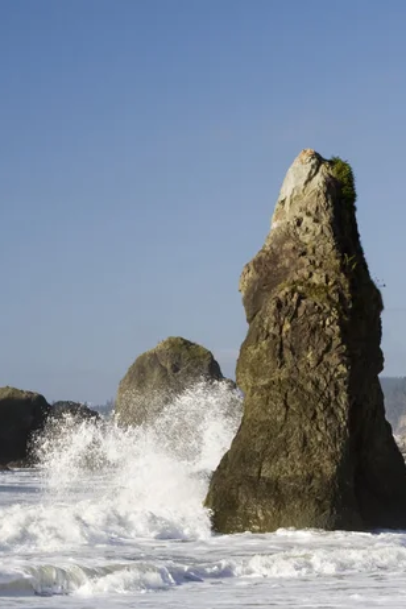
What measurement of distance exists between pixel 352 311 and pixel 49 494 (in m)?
15.4

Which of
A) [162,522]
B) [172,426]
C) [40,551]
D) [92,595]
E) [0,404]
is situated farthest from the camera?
[0,404]

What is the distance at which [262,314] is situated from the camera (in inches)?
730

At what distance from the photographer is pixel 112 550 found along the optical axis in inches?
594

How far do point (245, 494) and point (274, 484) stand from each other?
1.74 ft

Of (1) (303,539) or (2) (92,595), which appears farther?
(1) (303,539)

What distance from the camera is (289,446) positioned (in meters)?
17.3

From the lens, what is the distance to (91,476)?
3924 cm

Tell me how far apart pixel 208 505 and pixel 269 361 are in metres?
2.49

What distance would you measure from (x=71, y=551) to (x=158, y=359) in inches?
2089

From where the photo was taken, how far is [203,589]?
1227 cm

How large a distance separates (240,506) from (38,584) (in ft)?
19.6

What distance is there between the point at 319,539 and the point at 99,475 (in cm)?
2390

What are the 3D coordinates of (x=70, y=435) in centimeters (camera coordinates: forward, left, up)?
(6771, 805, -797)

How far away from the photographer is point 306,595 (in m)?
11.8

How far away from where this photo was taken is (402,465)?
59.9 ft

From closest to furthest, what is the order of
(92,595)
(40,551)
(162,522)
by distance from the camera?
(92,595) < (40,551) < (162,522)

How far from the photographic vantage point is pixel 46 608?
1074 centimetres

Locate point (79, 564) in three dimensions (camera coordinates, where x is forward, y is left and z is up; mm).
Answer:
(12812, 1416, -2991)

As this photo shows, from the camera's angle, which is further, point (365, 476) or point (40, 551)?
point (365, 476)

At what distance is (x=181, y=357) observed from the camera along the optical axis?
67.3 meters

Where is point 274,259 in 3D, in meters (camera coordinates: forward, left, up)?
(19.05, -1.23, 0.78)
